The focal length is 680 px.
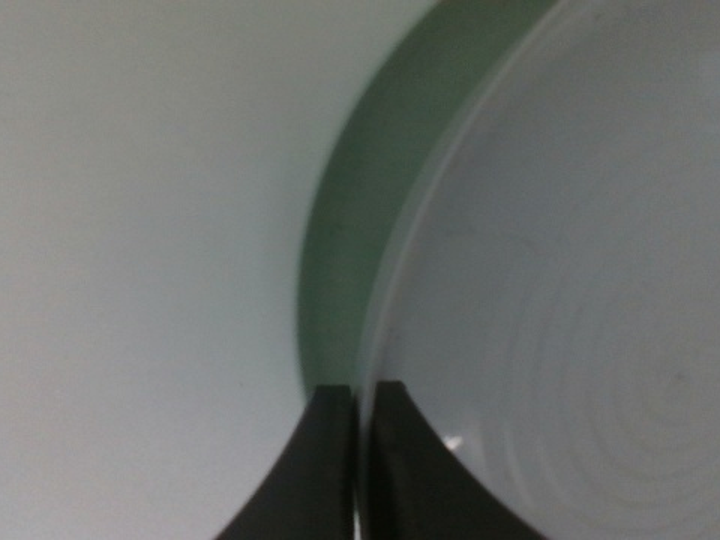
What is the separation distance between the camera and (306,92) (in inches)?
6.35

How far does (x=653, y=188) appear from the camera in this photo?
0.142 meters

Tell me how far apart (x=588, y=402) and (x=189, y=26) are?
124 millimetres

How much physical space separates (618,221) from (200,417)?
4.30 inches

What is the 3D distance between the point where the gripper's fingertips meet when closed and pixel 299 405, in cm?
5.8

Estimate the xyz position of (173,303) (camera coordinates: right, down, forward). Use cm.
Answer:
(-4.6, 0.8, 16.5)

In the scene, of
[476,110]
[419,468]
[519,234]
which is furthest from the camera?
[476,110]

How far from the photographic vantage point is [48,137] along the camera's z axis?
0.153m

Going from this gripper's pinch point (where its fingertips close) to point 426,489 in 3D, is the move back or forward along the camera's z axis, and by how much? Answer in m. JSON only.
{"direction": "back", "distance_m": 0.038}

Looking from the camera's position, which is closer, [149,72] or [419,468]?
[419,468]

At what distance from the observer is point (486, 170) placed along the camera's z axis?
0.131 m

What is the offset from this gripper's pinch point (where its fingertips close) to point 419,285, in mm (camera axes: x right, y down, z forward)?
(12, -26, 15)

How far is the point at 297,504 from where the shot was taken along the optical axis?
7.8 cm

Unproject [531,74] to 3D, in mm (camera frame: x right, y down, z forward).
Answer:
(32, -37, 130)

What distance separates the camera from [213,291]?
16.6 centimetres

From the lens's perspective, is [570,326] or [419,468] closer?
[419,468]

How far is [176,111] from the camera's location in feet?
0.515

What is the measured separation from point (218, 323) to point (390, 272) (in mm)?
45

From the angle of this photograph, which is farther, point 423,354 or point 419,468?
point 423,354

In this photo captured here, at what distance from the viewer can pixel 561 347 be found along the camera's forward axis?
0.145 m

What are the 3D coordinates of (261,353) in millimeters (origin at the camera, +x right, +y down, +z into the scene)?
(-25, 21, 171)

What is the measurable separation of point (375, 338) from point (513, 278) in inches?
1.20

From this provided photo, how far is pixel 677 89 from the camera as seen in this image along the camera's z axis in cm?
13.8

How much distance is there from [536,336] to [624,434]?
0.117 ft

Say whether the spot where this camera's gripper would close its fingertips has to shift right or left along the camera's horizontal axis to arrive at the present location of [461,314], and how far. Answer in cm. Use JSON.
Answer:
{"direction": "right", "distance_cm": 2.1}

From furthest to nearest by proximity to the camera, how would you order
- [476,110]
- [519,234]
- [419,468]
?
[476,110] > [519,234] > [419,468]

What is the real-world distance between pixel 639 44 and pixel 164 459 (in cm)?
14.4
